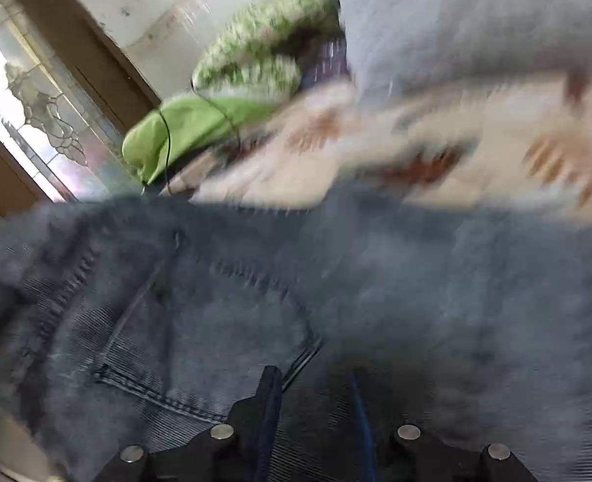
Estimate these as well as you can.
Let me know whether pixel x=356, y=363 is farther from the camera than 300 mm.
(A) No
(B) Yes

A

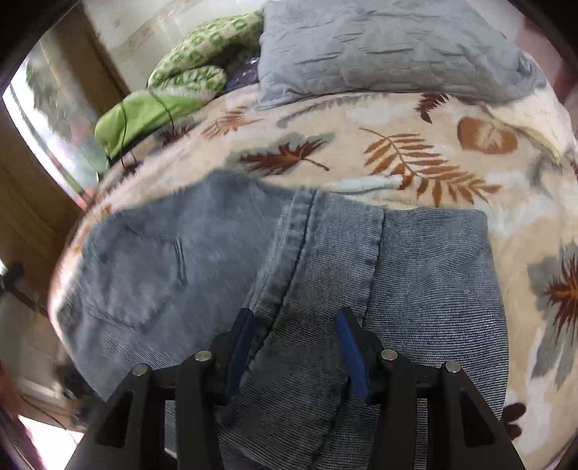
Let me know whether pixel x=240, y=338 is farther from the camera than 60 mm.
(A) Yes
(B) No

A

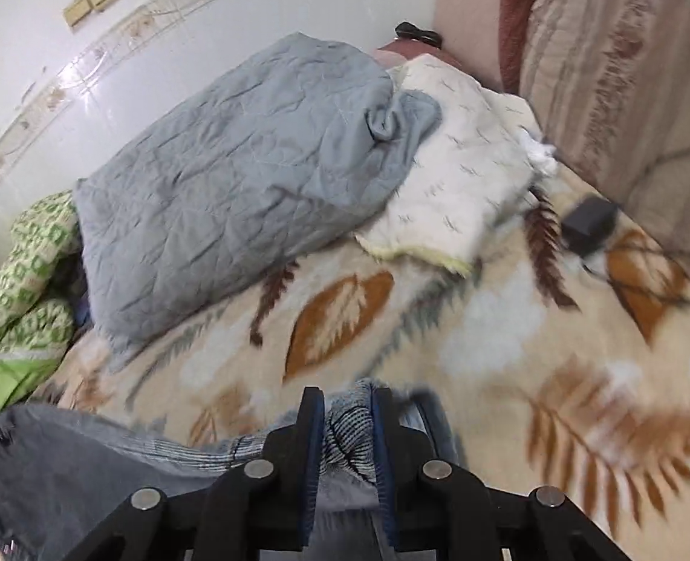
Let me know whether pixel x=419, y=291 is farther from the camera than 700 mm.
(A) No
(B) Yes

A

